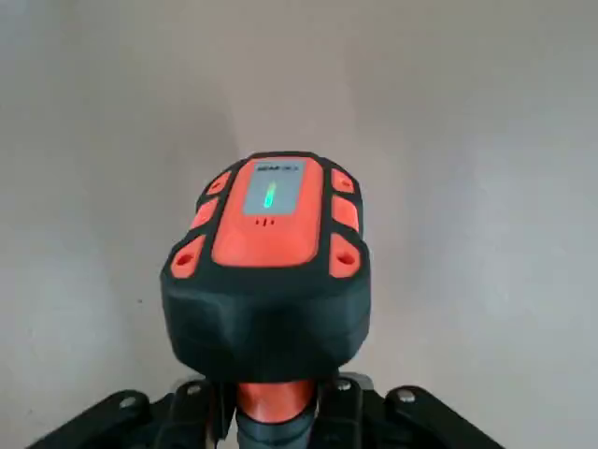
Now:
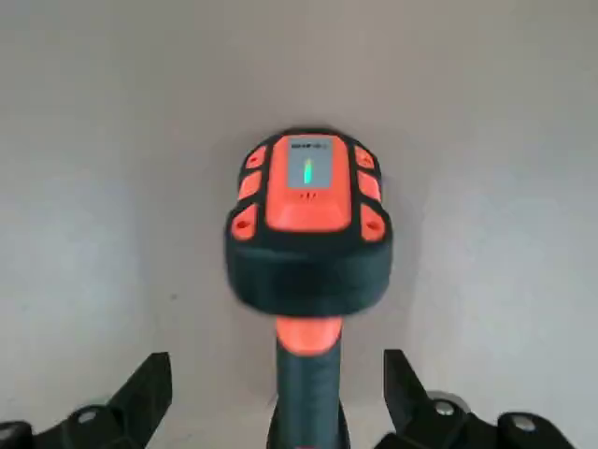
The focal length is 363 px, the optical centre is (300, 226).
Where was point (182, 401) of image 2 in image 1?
[164, 385]
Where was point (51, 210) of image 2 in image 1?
[39, 253]
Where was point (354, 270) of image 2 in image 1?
moved
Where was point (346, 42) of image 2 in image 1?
[222, 97]
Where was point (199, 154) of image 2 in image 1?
[138, 192]
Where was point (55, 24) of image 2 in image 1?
[22, 122]
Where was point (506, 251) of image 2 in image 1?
[374, 219]
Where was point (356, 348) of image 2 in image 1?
hidden
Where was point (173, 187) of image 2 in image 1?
[124, 219]
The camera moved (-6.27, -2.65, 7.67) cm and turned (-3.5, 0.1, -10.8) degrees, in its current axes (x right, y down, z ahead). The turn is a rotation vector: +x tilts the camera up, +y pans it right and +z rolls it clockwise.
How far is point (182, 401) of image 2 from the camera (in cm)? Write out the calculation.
Match in image 1: (164, 385)
Lens distortion: small
Without the rotation = (164, 385) rotated by (3.5, -0.1, 10.8) degrees = (142, 332)
Disparity in y = 332 - 401 = -69 px
Pixels from centre = 332 - 226 = 106 px
Depth = (focal length · move down - pixels from centre · move ahead) / disparity = (363 · (-2.65) - 106 · 7.67) / (-69) = (-961.95 - 813.02) / (-69) = -1774.97 / (-69) = 25.7 cm
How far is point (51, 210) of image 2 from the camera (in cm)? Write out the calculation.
Match in image 1: (39, 253)
Lens distortion: small
Without the rotation = (39, 253) rotated by (3.5, -0.1, 10.8) degrees = (39, 181)
Disparity in y = 181 - 210 = -29 px
Pixels from centre = 181 - 226 = -45 px
Depth = (focal length · move down - pixels from centre · move ahead) / disparity = (363 · (-2.65) - (-45) · 7.67) / (-29) = (-961.95 - (-345.15)) / (-29) = -616.8 / (-29) = 21.3 cm
